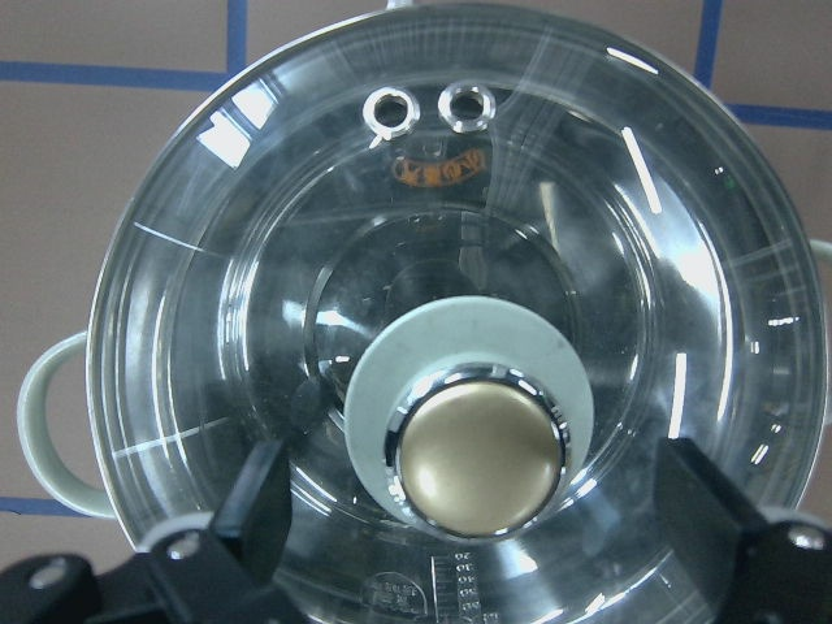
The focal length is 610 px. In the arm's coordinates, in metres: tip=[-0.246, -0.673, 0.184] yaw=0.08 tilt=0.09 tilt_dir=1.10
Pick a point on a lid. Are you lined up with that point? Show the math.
Lid: at (674, 217)
Going straight down, the gripper lands at: (470, 457)
Error right in the picture ~ 0.075 m
Error up in the picture ~ 0.061 m
Picture right, in the arm's axes = (cos(yaw), sin(yaw)) = (cos(0.08), sin(0.08)) = (0.997, 0.080)
Picture up, in the arm's axes = (-sin(yaw), cos(yaw)) = (-0.080, 0.997)
Move = error right * picture right + error up * picture up = 0.075 * (0.997, 0.080) + 0.061 * (-0.080, 0.997) = (0.070, 0.067) m
Target = tip + move = (-0.246, -0.673) + (0.070, 0.067) = (-0.176, -0.606) m
Length of the move = sqrt(0.070**2 + 0.067**2) = 0.097 m
Lined up (within 0.02 m)? 0.097 >= 0.02, so no
